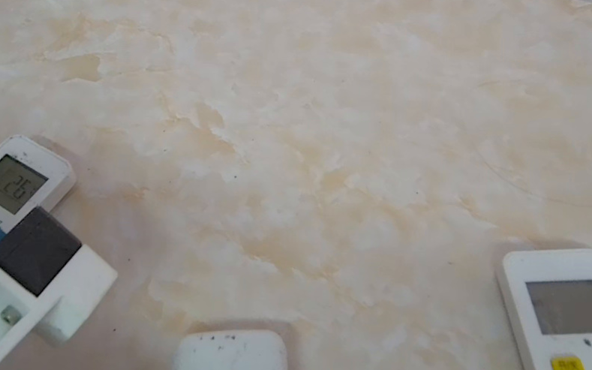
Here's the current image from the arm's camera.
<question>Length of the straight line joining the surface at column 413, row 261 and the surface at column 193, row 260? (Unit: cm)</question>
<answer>Estimated: 12.5 cm.</answer>
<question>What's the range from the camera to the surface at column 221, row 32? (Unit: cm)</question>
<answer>The surface at column 221, row 32 sits about 39.6 cm away.</answer>
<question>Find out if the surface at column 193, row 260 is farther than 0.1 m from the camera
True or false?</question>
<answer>true</answer>
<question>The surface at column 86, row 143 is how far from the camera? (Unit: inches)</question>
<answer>It's roughly 13.2 in from the lens.</answer>
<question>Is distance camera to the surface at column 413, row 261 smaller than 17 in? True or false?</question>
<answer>true</answer>
